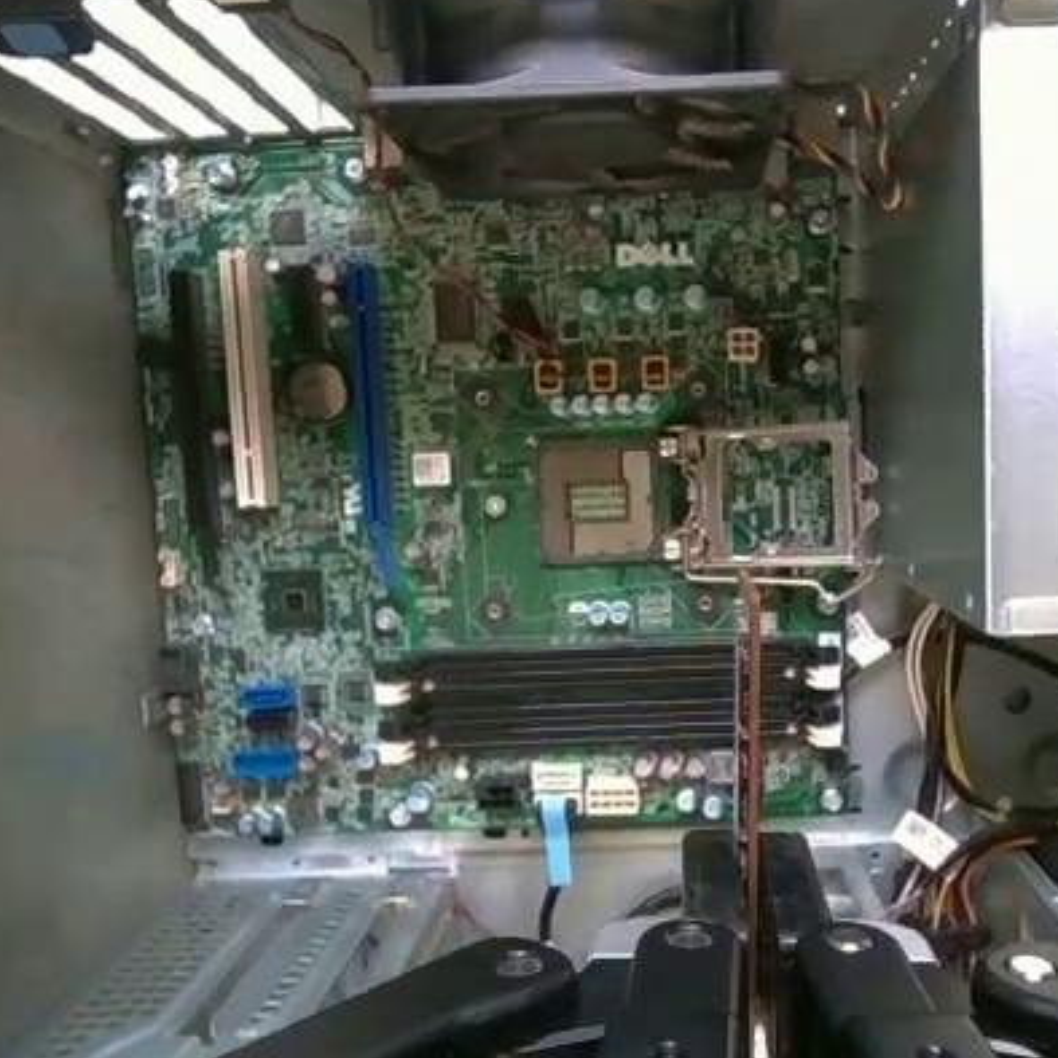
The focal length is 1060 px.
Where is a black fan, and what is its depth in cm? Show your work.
Location: (570, 81)
Opposite edges: (379, 91), (776, 73)
Size in the image = sqrt((776 - 379)^2 + (91 - 73)^2) = 397 px
Real size ≈ 8.3 cm
Distance from the camera = focal length * real size / size in the image = 1060 * 8.3 / 397 = 22.2 cm
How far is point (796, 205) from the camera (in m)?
0.36
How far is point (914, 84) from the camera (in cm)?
27.0
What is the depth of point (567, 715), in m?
0.38
